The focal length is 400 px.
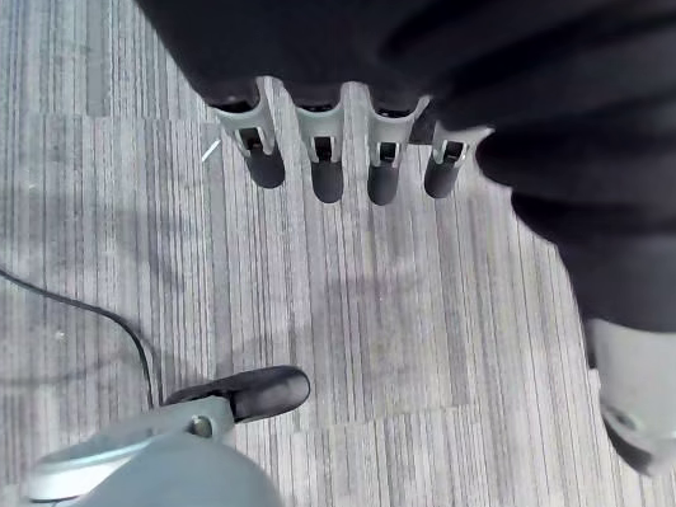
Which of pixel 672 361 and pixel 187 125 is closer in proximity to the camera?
pixel 672 361

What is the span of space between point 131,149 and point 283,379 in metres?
0.378

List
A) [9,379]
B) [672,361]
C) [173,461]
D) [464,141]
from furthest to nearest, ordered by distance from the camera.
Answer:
[9,379] → [173,461] → [464,141] → [672,361]

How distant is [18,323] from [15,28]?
38.7cm

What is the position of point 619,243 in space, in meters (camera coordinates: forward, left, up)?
(0.062, -0.046, 0.002)

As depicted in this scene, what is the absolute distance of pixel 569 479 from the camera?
24.46 inches

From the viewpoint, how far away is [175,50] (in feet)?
0.295

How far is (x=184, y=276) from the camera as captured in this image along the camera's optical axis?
1.878 feet

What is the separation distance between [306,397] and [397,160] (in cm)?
46.5

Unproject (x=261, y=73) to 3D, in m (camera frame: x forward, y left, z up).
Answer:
(0.091, 0.016, 0.039)

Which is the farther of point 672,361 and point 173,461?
point 173,461

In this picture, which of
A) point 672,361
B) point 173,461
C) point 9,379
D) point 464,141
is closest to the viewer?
point 672,361

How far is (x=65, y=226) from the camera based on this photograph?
0.559 metres

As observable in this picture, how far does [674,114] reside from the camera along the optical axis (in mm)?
47

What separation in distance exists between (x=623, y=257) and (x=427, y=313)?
1.865 feet

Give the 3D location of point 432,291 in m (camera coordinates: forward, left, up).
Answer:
(0.620, -0.152, -0.061)

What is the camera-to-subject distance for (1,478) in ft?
1.675

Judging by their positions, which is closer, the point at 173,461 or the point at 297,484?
the point at 173,461

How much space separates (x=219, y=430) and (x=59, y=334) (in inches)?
10.34

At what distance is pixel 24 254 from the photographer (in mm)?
547

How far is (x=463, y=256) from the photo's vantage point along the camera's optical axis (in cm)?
63.5

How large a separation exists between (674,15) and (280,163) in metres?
0.142

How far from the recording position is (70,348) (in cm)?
54.0
